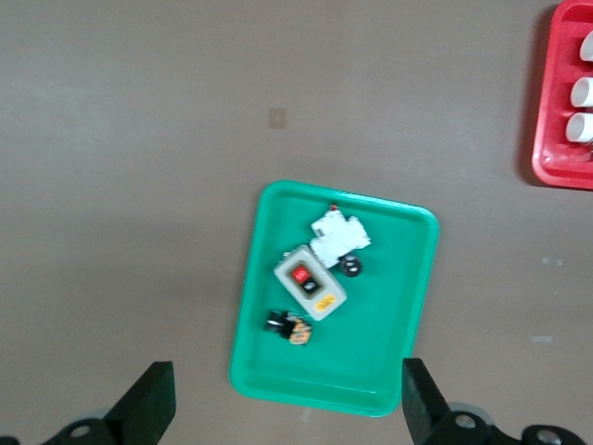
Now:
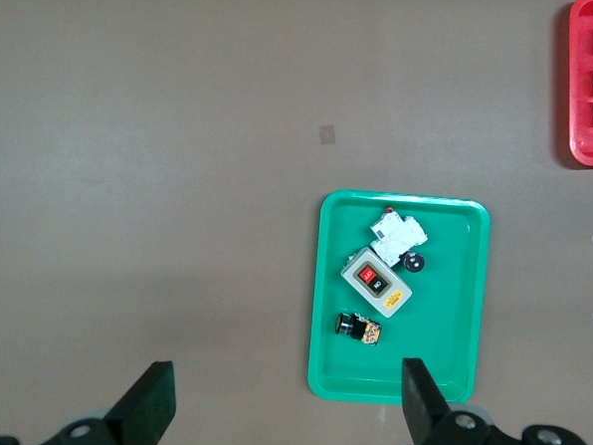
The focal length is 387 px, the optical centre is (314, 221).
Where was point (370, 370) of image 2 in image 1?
[297, 371]
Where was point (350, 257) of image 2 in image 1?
[286, 253]
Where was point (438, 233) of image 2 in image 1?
[383, 237]
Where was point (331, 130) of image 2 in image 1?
[282, 115]
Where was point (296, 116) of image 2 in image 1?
[244, 94]
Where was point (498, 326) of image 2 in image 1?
[435, 339]
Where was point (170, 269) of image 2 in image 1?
[94, 244]
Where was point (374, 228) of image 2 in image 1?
[314, 225]
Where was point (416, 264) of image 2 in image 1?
[354, 268]
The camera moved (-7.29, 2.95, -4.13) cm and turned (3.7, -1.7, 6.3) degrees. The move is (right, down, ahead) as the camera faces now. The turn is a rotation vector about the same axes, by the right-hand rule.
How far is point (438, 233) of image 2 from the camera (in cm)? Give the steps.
Same point in image 1: (383, 237)
Lens distortion: small
Without the rotation = (383, 237) rotated by (-3.7, 1.7, -6.3) degrees = (398, 254)
Parallax in x = 398 - 438 = -40 px
Pixels from centre = 398 - 314 = 84 px
Depth = (focal length · move right - pixels from centre · move ahead) / parallax = (387 · (-7.29) - 84 · (-4.13)) / (-40) = (-2821.23 - (-346.92)) / (-40) = -2474.31 / (-40) = 61.9 cm
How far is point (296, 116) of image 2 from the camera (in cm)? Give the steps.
Same point in image 1: (244, 94)
Lens distortion: small
Without the rotation = (244, 94) rotated by (-3.7, 1.7, -6.3) degrees = (245, 129)
Parallax in x = 245 - 296 = -51 px
Pixels from centre = 245 - 314 = -69 px
Depth = (focal length · move right - pixels from centre · move ahead) / parallax = (387 · (-7.29) - (-69) · (-4.13)) / (-51) = (-2821.23 - 284.97) / (-51) = -3106.2 / (-51) = 60.9 cm
